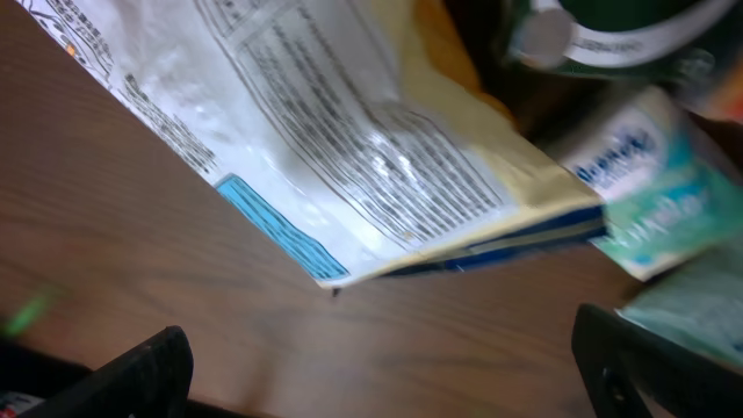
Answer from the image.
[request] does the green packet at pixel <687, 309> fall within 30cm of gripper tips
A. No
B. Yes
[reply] B. Yes
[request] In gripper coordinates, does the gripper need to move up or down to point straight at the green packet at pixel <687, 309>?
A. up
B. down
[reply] B. down
